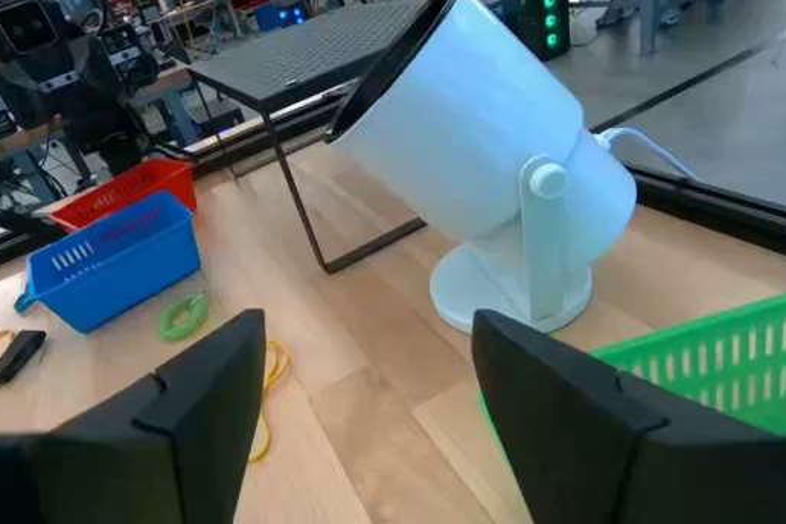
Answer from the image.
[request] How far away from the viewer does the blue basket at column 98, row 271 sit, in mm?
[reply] Approx. 425 millimetres.
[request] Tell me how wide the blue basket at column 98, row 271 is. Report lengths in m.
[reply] Approx. 0.137 metres.
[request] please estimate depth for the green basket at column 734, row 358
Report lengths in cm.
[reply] Approx. 20.9 centimetres.
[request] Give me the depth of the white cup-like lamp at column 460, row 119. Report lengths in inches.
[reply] Approx. 8.9 inches.
